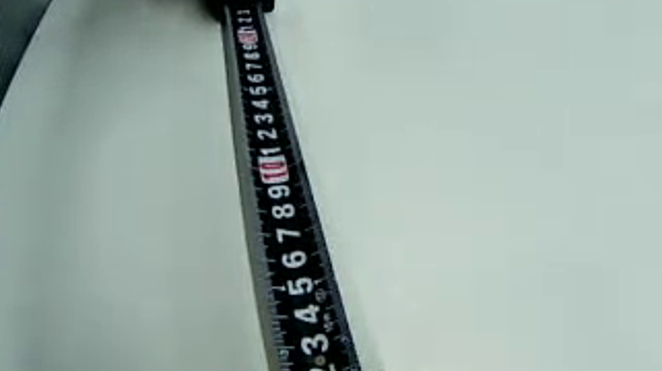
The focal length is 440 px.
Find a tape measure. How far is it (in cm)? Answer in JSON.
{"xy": [308, 332], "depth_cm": 12.8}
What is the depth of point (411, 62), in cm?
22.3
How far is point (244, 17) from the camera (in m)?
0.24
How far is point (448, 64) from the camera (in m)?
0.22
